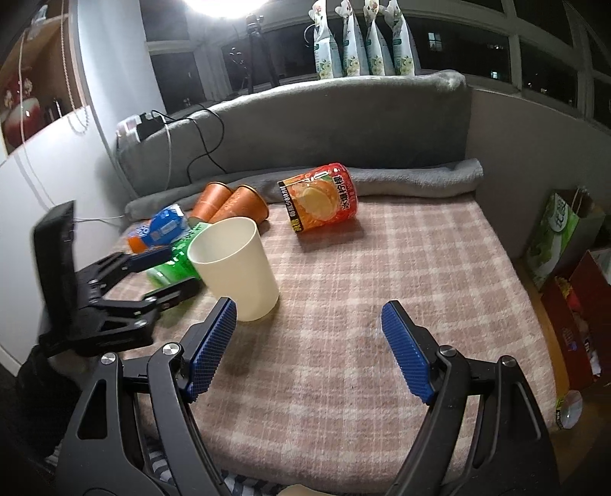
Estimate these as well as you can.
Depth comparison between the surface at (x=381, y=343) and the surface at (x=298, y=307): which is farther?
the surface at (x=298, y=307)
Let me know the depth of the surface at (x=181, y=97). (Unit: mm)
848 millimetres
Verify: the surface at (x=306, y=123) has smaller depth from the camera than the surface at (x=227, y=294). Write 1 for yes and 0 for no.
0
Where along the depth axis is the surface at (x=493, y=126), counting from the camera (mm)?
293 millimetres
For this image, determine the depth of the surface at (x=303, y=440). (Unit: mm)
143 millimetres
